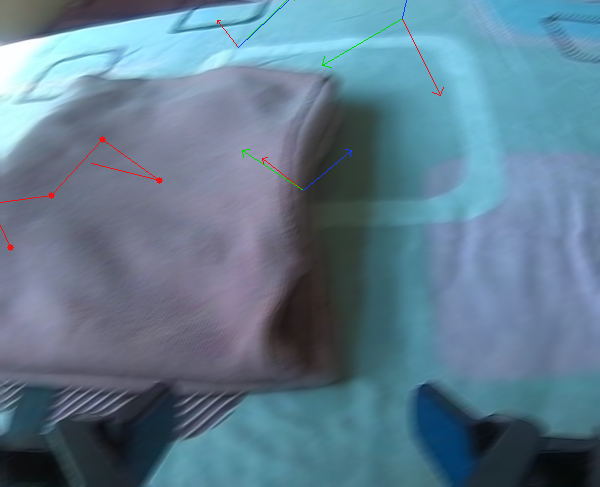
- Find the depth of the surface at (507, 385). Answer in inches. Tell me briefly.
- About 8.6 inches.
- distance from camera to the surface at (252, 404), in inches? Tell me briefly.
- Roughly 9.1 inches.
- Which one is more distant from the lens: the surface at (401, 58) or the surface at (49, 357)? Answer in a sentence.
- The surface at (401, 58) is further away.
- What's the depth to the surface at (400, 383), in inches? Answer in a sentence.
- The surface at (400, 383) sits about 9.0 inches away.
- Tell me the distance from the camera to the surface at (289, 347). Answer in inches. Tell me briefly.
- About 8.8 inches.
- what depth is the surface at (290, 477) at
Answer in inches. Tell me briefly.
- Estimated at 8.0 inches.
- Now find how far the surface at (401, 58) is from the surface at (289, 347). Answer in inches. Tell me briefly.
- approx 12.6 inches
